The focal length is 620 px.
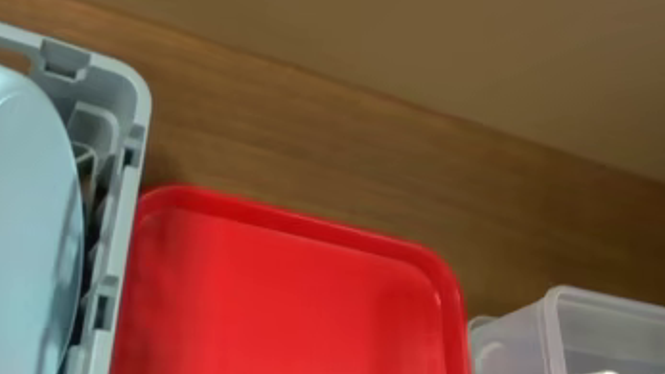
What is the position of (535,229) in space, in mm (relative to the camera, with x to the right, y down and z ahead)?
(196, 42, 646)

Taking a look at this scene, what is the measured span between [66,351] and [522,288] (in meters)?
0.424

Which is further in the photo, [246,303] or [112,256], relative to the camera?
[246,303]

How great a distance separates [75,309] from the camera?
33.3 cm

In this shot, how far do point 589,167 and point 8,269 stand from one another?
64.1 centimetres

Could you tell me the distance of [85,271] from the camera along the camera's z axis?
1.133ft

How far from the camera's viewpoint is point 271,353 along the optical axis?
0.442 m

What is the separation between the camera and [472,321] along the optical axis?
54.3cm

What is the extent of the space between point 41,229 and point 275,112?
283mm

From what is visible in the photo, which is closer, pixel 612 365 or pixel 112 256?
pixel 112 256

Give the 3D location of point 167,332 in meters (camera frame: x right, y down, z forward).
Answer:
(-0.112, 0.099, 0.409)

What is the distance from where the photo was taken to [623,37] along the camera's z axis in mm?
569

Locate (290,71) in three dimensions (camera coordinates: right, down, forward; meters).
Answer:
(-0.040, -0.104, 0.569)

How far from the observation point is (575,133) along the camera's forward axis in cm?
69.5

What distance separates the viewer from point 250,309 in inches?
17.62

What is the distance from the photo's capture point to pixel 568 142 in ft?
2.328

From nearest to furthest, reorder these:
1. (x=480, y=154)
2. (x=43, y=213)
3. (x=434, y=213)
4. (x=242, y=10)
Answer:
(x=43, y=213) → (x=242, y=10) → (x=434, y=213) → (x=480, y=154)

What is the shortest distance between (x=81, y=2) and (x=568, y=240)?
514mm

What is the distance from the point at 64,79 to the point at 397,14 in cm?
28.2

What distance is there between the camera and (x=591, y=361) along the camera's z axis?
1.973 feet

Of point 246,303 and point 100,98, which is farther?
point 246,303

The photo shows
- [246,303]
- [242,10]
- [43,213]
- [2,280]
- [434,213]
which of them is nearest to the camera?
[2,280]

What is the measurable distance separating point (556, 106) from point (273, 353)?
0.388 meters
